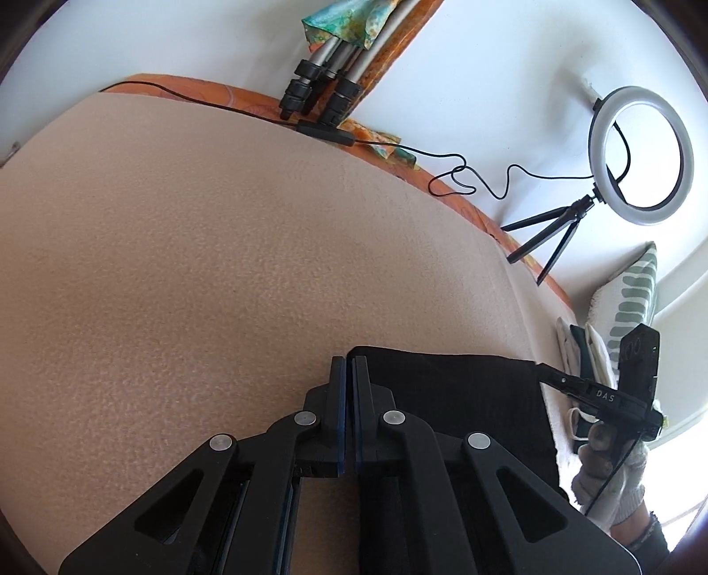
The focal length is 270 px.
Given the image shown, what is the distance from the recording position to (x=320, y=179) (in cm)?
21.5

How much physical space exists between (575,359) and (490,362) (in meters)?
0.268

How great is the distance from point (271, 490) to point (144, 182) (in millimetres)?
185

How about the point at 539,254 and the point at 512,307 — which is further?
the point at 539,254

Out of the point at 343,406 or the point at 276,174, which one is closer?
the point at 343,406

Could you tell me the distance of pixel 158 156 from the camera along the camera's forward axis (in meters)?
0.143

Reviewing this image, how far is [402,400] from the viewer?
14.3 cm

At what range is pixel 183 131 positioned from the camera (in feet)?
0.543

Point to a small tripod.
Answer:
(637,155)

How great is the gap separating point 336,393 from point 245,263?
0.294 feet

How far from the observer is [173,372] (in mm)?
94

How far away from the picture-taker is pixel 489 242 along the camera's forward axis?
0.360 metres

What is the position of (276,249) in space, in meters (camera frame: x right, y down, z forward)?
(-0.044, -0.025, 0.157)

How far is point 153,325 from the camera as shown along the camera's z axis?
0.099 meters

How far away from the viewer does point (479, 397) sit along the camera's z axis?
0.568ft

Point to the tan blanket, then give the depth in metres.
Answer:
(221, 248), 0.138 metres

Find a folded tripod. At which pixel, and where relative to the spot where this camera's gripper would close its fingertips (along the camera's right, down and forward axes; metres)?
(323,84), offset (-0.031, -0.272, 0.113)

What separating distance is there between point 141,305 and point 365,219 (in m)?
0.174

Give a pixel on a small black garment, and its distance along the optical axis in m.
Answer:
(460, 389), 0.168 m

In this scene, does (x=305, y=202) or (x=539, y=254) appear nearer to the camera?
(x=305, y=202)

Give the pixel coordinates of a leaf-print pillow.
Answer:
[633,301]

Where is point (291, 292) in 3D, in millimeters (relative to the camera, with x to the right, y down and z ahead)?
(-32, 0, 147)
